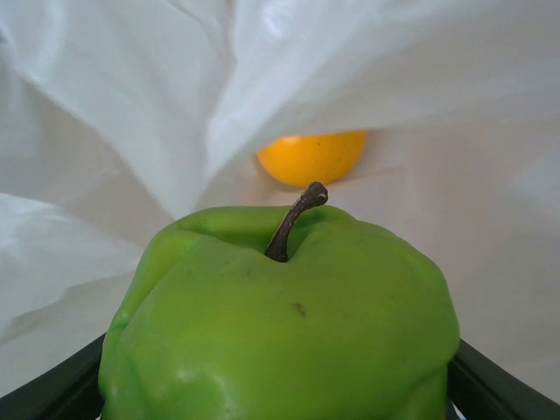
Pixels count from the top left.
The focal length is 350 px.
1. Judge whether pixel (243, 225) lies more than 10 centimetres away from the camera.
no
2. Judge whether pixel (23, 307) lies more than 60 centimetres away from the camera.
no
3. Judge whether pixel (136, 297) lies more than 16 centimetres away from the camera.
no
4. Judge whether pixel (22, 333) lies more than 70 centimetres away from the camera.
no
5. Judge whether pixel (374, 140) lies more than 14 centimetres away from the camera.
yes
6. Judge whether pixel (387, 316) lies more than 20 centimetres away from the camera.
no
